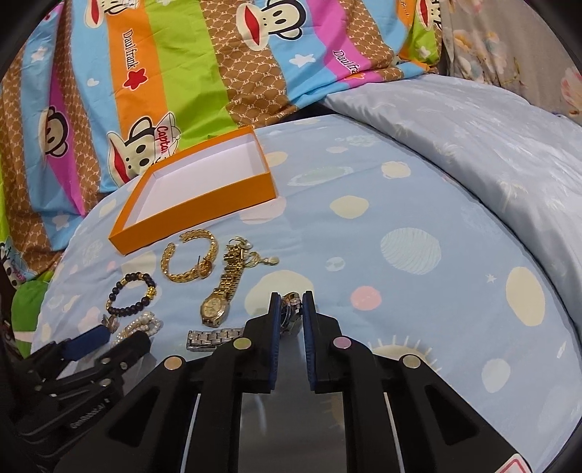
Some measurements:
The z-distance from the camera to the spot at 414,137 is 235 mm.
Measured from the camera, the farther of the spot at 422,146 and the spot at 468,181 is the spot at 422,146.
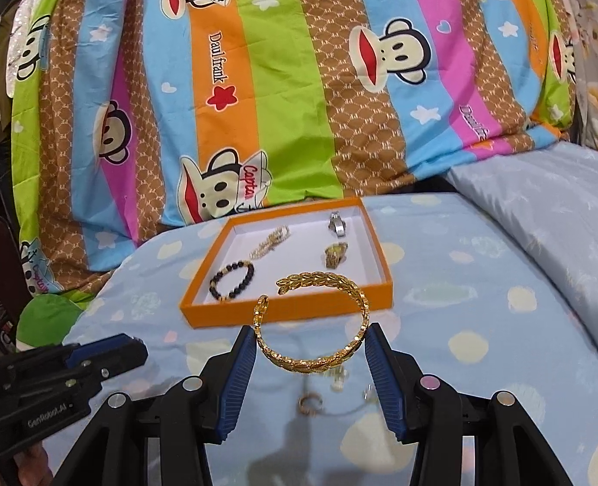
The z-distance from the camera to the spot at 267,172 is 530 mm.
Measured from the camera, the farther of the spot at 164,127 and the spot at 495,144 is the spot at 164,127.
